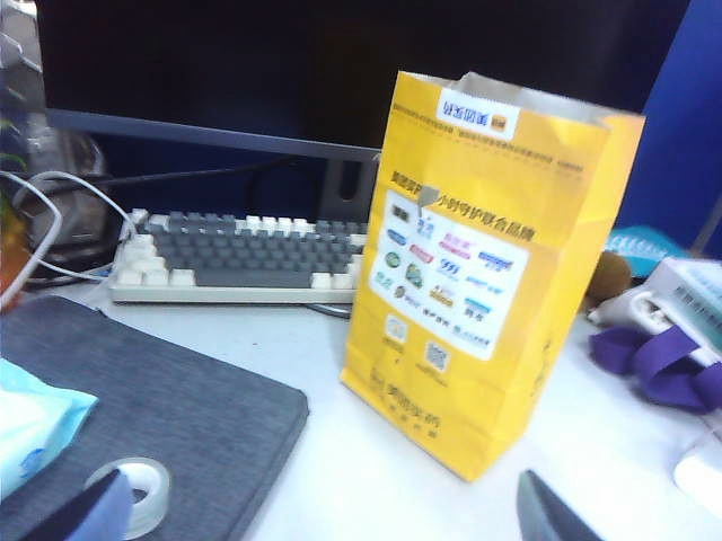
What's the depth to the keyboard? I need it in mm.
579

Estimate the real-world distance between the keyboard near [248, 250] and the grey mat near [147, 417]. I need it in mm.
245

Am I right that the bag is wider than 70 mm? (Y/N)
Y

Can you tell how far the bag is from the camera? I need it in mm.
334

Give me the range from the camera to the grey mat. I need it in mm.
372

